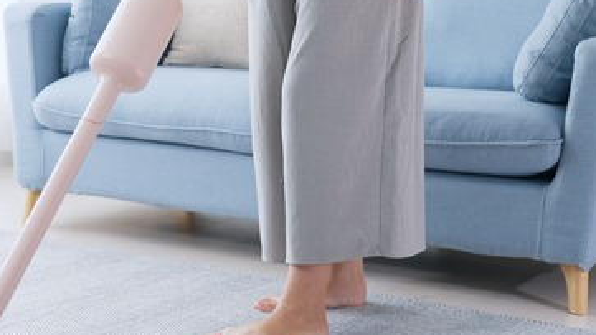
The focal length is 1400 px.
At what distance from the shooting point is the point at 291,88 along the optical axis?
2.46 metres

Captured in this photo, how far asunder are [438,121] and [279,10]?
635 mm

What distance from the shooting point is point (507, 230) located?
9.86 feet

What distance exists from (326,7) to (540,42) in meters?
0.78

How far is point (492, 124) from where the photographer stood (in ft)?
9.79

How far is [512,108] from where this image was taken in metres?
2.99

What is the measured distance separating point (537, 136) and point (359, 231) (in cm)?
60

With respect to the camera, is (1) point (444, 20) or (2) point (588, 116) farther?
(1) point (444, 20)

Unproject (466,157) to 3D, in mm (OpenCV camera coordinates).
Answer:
(354, -22, 3012)

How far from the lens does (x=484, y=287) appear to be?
319 centimetres

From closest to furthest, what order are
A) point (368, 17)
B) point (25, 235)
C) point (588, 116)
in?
point (25, 235) → point (368, 17) → point (588, 116)

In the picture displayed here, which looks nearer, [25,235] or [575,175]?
[25,235]

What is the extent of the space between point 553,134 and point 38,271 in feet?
3.71

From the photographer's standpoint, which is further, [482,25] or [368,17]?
[482,25]

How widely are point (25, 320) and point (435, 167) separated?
97cm

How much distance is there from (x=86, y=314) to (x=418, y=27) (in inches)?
32.8

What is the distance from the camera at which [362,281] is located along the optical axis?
289 centimetres

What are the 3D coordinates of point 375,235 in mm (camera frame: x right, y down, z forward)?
(138, 121, 2542)

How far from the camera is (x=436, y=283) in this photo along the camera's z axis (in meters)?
3.20

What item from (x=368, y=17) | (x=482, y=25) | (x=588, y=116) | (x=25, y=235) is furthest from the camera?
(x=482, y=25)

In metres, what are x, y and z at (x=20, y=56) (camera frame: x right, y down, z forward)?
(-0.71, -0.28, 3.53)

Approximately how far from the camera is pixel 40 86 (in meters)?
3.53

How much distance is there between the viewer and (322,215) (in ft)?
8.15
